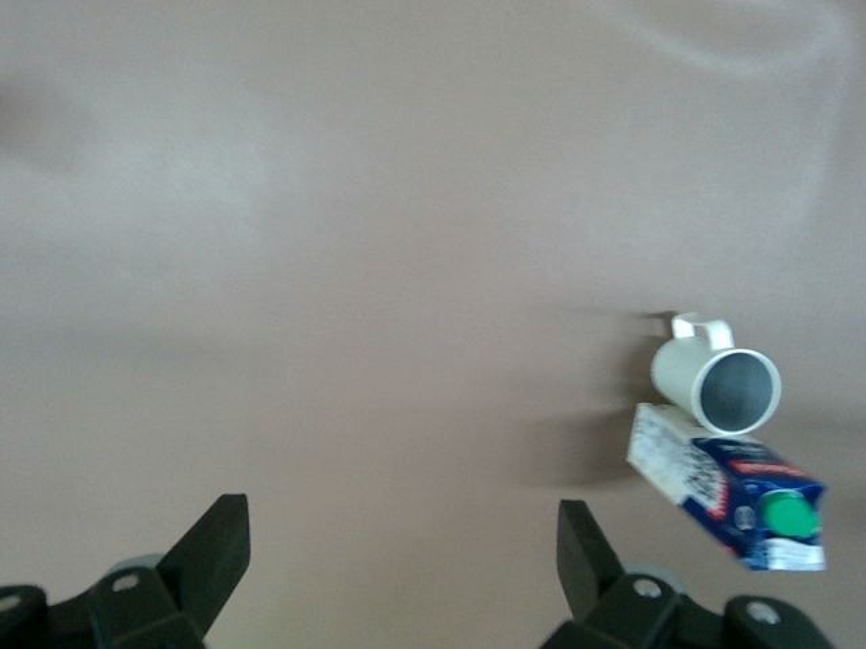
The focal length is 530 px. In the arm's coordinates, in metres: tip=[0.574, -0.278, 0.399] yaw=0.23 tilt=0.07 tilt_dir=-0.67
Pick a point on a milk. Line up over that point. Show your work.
Milk: pixel (738, 494)
Going straight down, the gripper lands at: (412, 335)
Error right in the picture ≈ 0.263 m
Error up in the picture ≈ -0.112 m
Picture right, in the arm's axes = (cos(yaw), sin(yaw)) = (cos(0.23), sin(0.23)) = (0.974, 0.228)
Picture up, in the arm's axes = (-sin(yaw), cos(yaw)) = (-0.228, 0.974)
Move = error right * picture right + error up * picture up = 0.263 * (0.974, 0.228) + (-0.112) * (-0.228, 0.974) = (0.282, -0.049) m
New position = tip + move = (0.574, -0.278) + (0.282, -0.049) = (0.856, -0.327) m
Length of the move = sqrt(0.282^2 + (-0.049)^2) = 0.286 m
Lined up before moving (within 0.02 m)? 0.286 >= 0.02, so no
